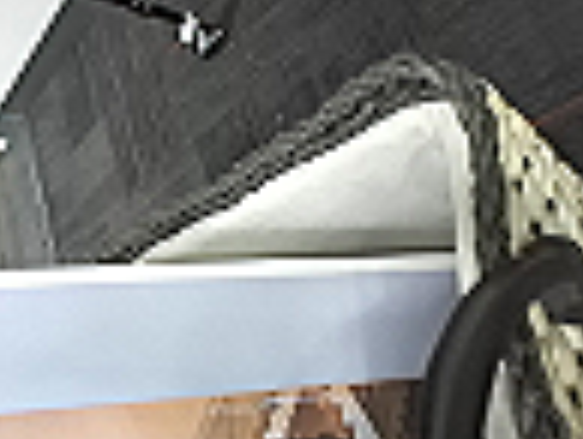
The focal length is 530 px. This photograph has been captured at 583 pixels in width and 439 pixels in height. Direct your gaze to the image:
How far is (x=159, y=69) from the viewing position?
4.594 feet

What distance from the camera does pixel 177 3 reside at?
4.387 ft

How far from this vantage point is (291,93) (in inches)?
42.39

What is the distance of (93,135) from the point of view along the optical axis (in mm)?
1643

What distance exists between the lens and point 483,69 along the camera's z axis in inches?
31.23

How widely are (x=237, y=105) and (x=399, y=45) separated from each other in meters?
0.42

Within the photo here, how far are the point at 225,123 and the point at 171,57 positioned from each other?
274mm

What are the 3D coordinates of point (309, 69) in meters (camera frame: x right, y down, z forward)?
(0.038, -0.293, 1.044)

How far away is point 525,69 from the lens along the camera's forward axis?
29.44 inches

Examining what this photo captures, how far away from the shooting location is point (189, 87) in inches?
51.62

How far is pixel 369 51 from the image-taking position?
3.088 ft

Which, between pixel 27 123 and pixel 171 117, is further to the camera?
pixel 27 123

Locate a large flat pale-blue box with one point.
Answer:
(207, 333)

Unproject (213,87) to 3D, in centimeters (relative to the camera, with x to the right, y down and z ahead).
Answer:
(-17.7, -30.4, 124.8)

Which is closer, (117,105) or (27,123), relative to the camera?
(117,105)

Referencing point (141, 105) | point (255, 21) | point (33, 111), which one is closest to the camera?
point (255, 21)

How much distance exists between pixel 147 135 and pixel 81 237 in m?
0.49

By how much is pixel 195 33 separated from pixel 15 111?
1.07 m
